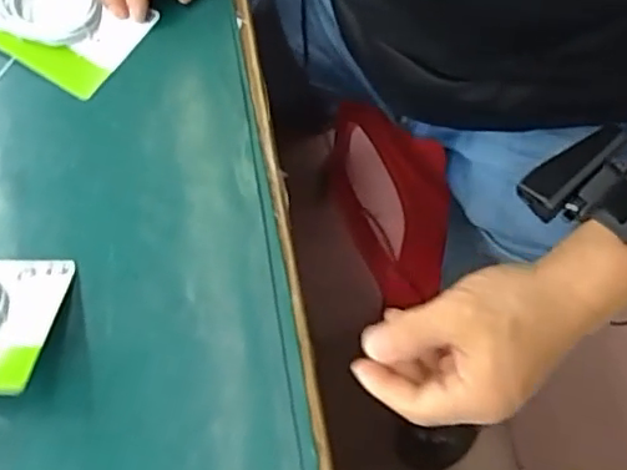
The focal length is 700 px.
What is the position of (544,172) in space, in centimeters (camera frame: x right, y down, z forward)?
(14.2, -4.1, 42.8)

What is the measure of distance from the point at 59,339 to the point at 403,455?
772 millimetres

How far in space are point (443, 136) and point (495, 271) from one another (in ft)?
0.839

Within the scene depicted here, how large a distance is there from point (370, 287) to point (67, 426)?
0.819m

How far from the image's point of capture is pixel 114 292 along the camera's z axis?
0.505 metres

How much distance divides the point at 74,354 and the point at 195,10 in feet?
0.959

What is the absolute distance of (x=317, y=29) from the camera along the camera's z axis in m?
0.696

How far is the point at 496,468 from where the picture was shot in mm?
1179

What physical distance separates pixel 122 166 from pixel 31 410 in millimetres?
179

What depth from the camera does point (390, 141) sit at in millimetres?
938

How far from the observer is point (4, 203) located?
1.722 feet

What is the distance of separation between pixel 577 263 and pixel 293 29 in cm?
44.3

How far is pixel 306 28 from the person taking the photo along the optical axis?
70.9 centimetres

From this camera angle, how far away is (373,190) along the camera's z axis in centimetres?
122.8

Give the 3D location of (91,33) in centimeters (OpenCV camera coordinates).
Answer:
(-18.9, -17.4, 57.4)

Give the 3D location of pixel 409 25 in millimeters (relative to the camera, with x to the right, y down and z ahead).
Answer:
(63, -137, 436)

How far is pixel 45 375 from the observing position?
0.486m

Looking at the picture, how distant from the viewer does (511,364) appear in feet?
1.283
